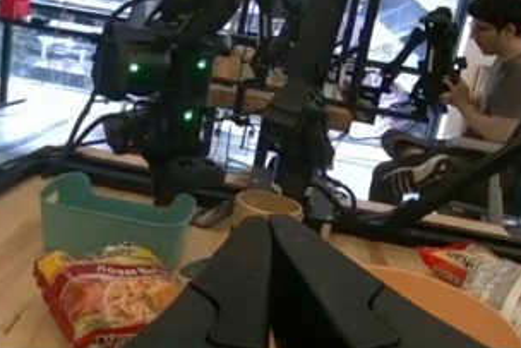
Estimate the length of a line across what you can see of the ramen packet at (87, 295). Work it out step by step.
Actual span: about 9.5 cm
Edges: (56, 321), (145, 251)
Span in the image = sqrt((145 - 56)^2 + (321 - 251)^2) = 113 px
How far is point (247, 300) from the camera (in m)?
0.07
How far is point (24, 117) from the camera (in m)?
4.67
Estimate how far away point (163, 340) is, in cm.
6.0
